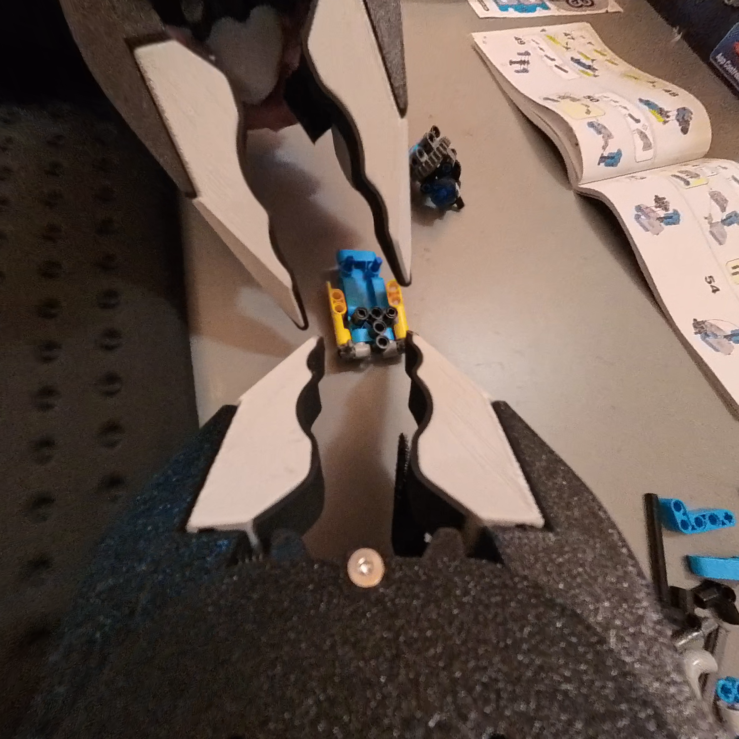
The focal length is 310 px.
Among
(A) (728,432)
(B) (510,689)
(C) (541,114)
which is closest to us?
(B) (510,689)

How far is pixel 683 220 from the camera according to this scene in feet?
0.698

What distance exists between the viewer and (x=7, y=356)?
0.132 metres

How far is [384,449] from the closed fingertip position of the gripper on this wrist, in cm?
5.6

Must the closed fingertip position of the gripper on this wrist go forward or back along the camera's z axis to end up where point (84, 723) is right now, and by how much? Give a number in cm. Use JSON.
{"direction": "back", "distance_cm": 11.5}

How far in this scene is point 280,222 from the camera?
0.637ft

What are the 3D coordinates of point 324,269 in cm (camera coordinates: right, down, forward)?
(-2.7, -6.0, 18.6)

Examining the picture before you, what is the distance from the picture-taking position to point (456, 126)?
0.240 metres

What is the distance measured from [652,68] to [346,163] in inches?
14.18

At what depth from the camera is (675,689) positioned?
4.2 cm

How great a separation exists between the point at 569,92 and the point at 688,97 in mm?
91

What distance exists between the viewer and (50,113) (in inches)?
6.92

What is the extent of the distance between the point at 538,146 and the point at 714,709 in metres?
0.337

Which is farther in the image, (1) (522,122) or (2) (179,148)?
(1) (522,122)

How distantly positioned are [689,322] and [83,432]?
331 millimetres

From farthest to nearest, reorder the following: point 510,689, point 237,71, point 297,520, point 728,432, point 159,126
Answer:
point 728,432
point 237,71
point 159,126
point 297,520
point 510,689

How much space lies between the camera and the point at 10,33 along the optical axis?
0.575 ft

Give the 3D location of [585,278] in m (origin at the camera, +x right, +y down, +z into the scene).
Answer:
(0.142, -0.060, 0.204)

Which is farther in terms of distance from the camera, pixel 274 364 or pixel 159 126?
pixel 274 364

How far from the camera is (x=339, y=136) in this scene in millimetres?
143

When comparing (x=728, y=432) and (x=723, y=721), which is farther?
(x=728, y=432)

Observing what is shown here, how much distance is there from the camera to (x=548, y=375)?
7.00 inches

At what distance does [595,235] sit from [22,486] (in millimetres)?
336

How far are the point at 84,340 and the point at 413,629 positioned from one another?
6.69 inches

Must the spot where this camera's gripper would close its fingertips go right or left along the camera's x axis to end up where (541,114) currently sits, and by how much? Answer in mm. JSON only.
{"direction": "right", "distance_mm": 133}

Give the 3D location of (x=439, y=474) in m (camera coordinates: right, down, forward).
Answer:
(0.016, 0.024, 0.072)

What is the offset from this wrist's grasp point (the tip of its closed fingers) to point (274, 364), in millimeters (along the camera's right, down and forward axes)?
(-50, 12, 12)
